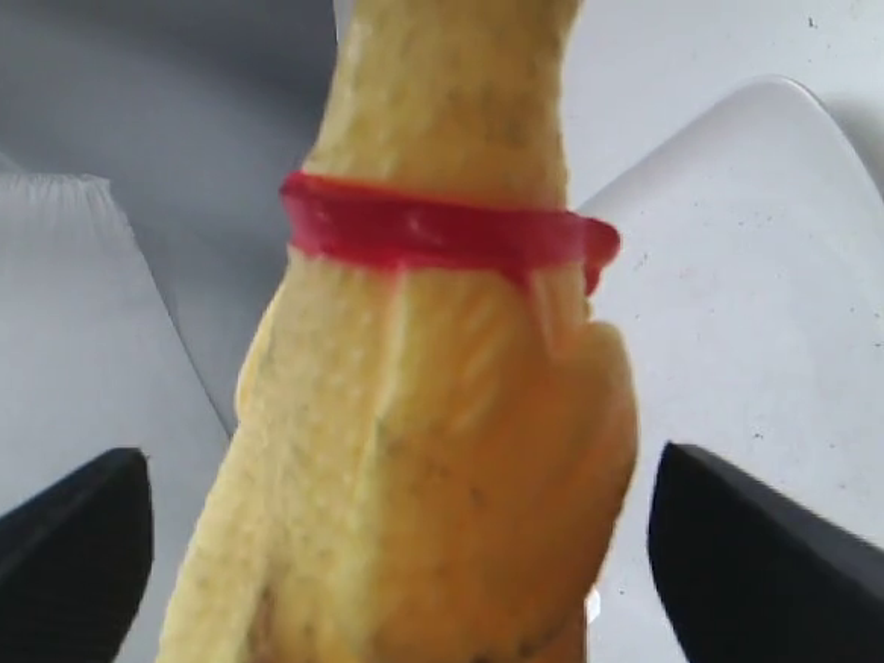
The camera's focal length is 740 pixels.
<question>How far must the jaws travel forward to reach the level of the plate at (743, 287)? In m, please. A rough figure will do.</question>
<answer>0.21m</answer>
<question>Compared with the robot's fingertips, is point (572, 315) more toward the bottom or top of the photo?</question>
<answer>top</answer>
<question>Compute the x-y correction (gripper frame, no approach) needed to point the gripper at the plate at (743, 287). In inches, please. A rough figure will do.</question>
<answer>6in to the right / 1in down</answer>
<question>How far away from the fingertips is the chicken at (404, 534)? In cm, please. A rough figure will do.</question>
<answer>4cm</answer>
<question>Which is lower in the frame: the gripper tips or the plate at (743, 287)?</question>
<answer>the gripper tips</answer>
